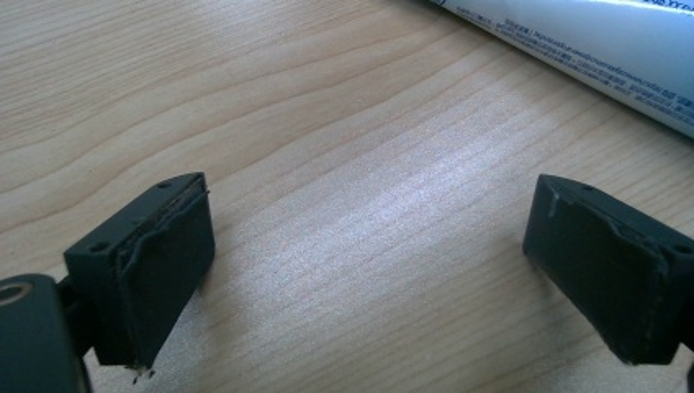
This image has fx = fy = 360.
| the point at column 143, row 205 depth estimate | 7.0 centimeters |
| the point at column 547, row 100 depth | 12.5 centimeters |
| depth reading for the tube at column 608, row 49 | 11.0 centimeters |
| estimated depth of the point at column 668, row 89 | 10.7 centimeters |
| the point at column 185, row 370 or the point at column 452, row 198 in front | the point at column 185, row 370 |
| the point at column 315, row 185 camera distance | 11.0 centimeters |
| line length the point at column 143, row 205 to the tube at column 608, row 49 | 13.7 centimeters |
